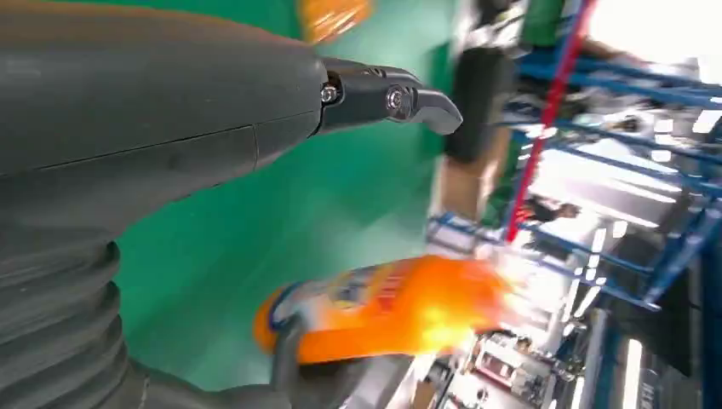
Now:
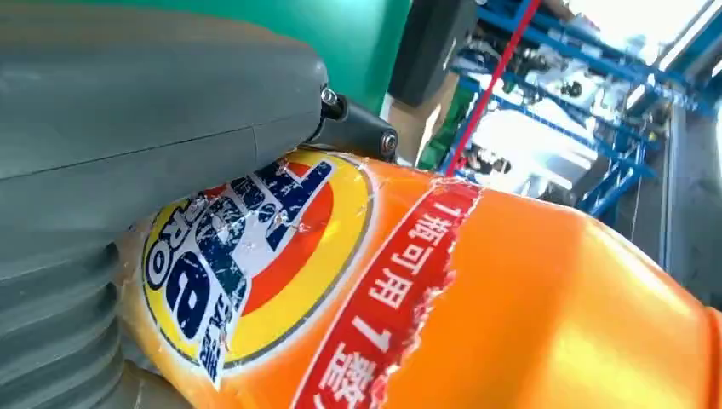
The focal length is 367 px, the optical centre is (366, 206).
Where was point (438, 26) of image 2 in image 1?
[480, 86]
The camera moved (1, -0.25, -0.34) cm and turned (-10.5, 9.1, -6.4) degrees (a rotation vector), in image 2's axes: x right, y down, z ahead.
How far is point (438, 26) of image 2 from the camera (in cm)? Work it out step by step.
Match in image 1: (480, 86)
Lens distortion: small
Corrected for the turn = (480, 86) rotated by (10.5, -9.1, 6.4) degrees = (442, 24)
Shift in x = 442 − 438 = 4 px, too small to triangulate
Estimated depth ≈ 82.3 cm
